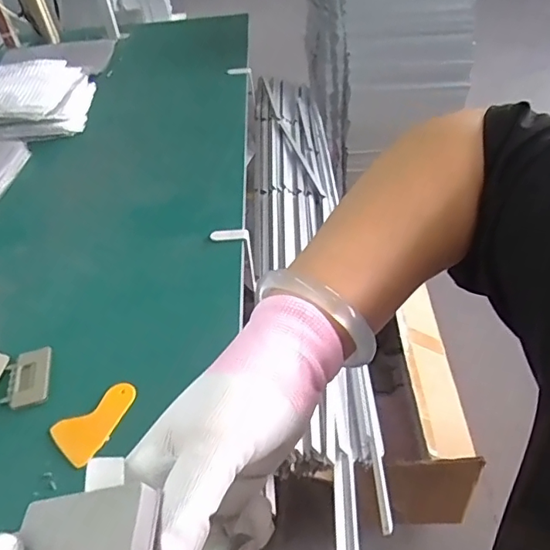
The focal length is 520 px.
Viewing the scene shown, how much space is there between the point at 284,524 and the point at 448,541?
38.2cm

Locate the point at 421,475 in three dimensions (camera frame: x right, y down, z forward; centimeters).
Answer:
(23.4, 31.9, 84.1)

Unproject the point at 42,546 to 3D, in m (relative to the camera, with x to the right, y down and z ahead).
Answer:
(-0.086, 0.100, 0.202)

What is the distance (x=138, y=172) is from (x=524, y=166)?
0.914m

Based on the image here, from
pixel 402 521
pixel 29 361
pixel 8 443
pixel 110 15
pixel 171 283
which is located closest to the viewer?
pixel 8 443

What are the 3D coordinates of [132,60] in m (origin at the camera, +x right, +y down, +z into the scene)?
(-0.416, -0.627, 1.510)

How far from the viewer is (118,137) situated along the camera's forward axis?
3.993ft

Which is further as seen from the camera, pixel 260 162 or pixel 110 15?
pixel 110 15

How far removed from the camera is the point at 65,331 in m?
0.737

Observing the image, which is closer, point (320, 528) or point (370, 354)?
point (370, 354)

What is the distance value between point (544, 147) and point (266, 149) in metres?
0.995

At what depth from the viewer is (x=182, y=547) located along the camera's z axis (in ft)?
0.663

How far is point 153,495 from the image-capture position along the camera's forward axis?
0.677ft

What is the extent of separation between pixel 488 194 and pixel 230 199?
683 mm

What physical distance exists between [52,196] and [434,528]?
0.995 meters

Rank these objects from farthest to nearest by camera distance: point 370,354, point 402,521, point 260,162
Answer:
point 260,162
point 402,521
point 370,354

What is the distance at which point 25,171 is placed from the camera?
3.515ft

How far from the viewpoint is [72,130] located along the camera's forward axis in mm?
1180

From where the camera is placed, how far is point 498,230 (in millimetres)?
296

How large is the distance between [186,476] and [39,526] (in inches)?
2.26

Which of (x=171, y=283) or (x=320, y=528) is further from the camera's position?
(x=320, y=528)

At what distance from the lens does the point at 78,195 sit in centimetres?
105.5

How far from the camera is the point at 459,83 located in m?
1.393
